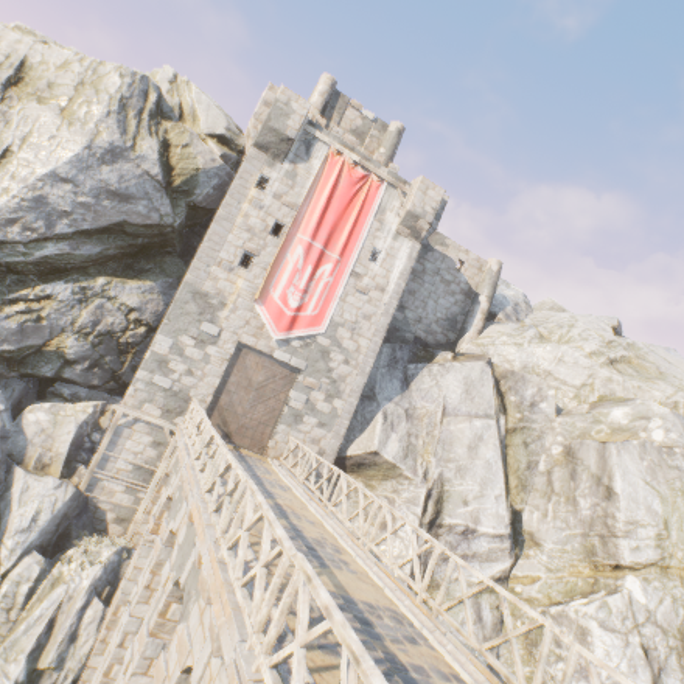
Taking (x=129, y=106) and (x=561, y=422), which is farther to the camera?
(x=561, y=422)

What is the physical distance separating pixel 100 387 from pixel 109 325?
2.59 metres

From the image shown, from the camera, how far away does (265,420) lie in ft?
71.0

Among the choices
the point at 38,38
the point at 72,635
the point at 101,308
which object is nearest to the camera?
the point at 72,635

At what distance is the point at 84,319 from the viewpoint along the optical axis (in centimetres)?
1987

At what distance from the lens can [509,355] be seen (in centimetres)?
2710

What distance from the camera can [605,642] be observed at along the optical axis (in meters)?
17.6

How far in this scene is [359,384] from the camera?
75.0ft

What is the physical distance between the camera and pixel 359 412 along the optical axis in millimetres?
24254

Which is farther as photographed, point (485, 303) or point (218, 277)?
point (485, 303)

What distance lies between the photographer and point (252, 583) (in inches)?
309

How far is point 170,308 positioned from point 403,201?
11687mm

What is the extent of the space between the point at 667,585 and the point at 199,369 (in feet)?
63.8

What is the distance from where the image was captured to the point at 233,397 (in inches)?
834

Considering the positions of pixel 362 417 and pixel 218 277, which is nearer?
pixel 218 277

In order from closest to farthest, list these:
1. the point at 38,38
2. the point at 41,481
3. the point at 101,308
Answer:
the point at 41,481, the point at 101,308, the point at 38,38

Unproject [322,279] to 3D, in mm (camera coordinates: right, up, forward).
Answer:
(-820, 2860, 22093)

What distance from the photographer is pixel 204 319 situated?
20508 mm

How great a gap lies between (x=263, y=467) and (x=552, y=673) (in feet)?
41.6

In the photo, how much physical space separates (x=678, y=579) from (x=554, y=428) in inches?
317

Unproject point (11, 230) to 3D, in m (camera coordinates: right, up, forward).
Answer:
(-11.48, 3.94, 17.74)

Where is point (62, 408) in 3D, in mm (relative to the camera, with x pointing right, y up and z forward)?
(-10722, -2481, 19948)

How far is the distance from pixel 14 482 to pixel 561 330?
26.5m
